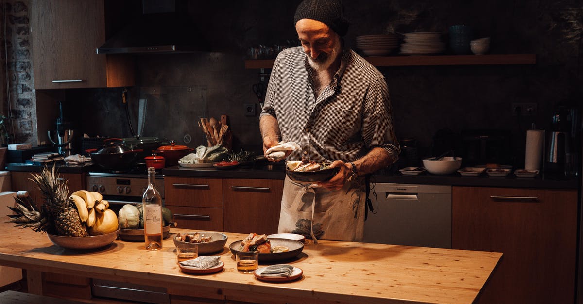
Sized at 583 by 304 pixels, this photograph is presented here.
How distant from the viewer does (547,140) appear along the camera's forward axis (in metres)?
3.89

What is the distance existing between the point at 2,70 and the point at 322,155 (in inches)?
148

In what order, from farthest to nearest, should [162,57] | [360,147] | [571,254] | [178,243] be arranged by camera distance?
[162,57] > [571,254] > [360,147] > [178,243]

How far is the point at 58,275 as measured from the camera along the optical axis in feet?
12.4

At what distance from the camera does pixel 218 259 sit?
1995 mm

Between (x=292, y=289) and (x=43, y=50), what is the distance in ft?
12.7

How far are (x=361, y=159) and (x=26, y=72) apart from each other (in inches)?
150

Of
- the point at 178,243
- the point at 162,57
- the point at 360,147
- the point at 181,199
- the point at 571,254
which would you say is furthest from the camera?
the point at 162,57

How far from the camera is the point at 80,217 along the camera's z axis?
221 centimetres

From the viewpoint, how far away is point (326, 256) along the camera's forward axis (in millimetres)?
2119

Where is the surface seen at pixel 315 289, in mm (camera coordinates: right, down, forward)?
(72, 412, 1745)

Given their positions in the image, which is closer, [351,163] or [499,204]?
[351,163]

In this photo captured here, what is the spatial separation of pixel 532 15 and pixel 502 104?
63 cm

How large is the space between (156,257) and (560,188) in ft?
8.01

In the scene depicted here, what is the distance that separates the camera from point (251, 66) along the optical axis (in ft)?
14.2

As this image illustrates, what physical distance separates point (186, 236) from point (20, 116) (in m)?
3.55

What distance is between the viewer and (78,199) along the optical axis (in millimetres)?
2209

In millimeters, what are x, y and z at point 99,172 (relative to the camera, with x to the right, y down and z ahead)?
(-1456, 155, 4422)

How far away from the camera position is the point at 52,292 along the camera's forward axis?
3.35 m

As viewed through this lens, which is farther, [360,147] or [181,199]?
[181,199]

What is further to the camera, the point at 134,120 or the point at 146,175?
the point at 134,120

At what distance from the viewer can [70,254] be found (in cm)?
219

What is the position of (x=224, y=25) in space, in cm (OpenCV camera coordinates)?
(-54, -102, 471)
